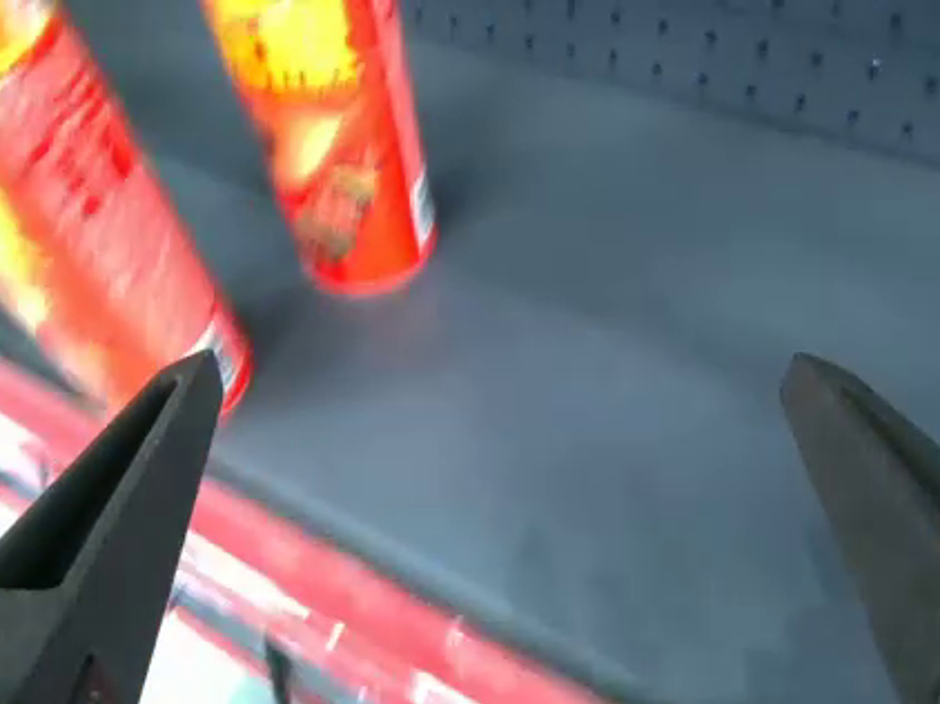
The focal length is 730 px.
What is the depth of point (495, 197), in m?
0.355
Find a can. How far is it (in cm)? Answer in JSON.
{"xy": [315, 52], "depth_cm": 23.6}
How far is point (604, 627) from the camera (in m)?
0.236
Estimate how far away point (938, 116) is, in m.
0.327
